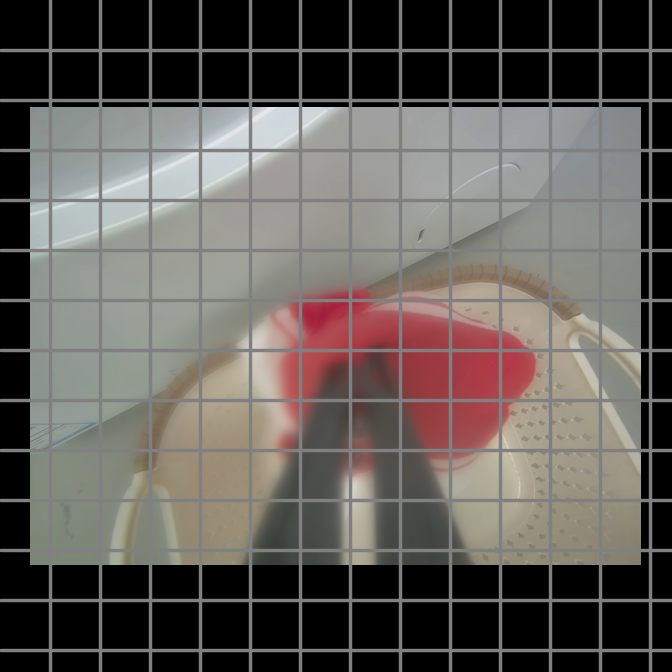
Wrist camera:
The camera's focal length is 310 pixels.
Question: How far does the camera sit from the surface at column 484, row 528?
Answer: 29.1 cm

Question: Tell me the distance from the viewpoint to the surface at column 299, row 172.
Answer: 16.7 cm

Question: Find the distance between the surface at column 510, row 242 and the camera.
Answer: 36.8 cm

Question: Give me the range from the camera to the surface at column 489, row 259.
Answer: 36.5 cm

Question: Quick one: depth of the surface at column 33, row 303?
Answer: 17.7 cm

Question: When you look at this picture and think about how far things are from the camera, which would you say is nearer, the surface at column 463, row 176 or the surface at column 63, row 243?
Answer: the surface at column 63, row 243

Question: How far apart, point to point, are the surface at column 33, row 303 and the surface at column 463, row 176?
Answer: 28.0 cm

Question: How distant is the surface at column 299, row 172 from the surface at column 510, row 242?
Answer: 31.2 cm

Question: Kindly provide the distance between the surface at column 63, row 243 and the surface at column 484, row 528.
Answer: 38.3 cm

